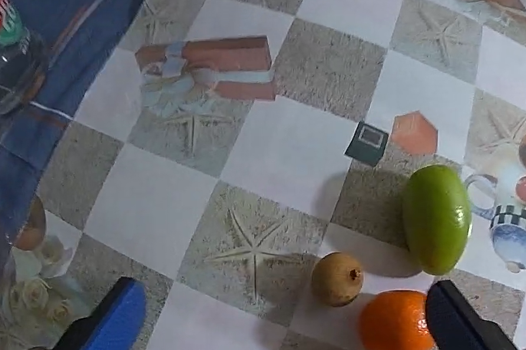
[request] Test: the tan round fruit at 336,274 width greater than 2.2 inches?
[reply] No
[request] how far the orange at 392,322 from the green oblong fruit at 438,213
Measure in inches. Round it. Reply in plain English.
[reply] Taking depth into account, the orange at 392,322 and the green oblong fruit at 438,213 are 2 inches apart.
[request] What's the depth of the green oblong fruit at 438,213 in this frame, in inches? Round it. Reply in plain English.
[reply] Measured from the camera, the green oblong fruit at 438,213 is 6 inches away.
